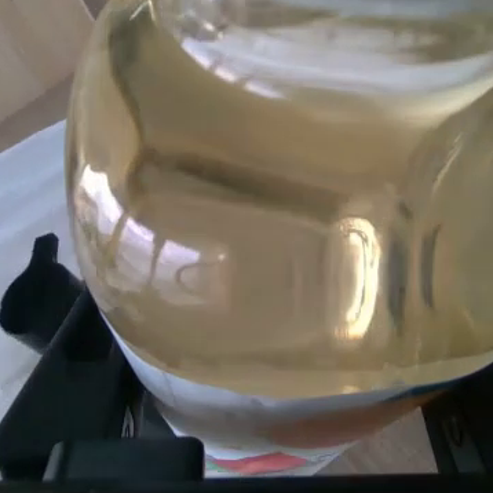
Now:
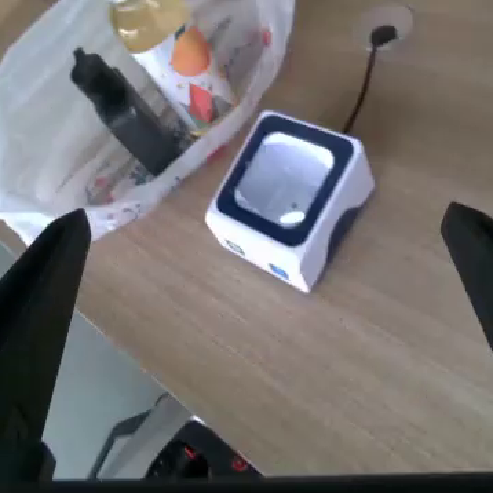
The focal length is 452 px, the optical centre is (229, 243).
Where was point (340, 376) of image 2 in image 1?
out of view
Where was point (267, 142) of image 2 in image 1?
out of view
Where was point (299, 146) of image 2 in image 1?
out of view
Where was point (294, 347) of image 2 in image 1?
out of view
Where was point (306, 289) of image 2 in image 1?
out of view
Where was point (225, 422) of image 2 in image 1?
out of view
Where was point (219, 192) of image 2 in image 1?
out of view
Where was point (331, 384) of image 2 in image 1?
out of view
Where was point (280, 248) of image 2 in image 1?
out of view
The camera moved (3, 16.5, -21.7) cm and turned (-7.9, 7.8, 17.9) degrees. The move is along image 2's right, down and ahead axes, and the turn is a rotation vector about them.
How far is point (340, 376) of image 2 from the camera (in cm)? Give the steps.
Same point in image 1: out of view, so can't triangulate
Estimated depth ≈ 34.2 cm
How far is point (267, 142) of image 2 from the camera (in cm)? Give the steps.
Same point in image 1: out of view, so can't triangulate
Estimated depth ≈ 37.5 cm
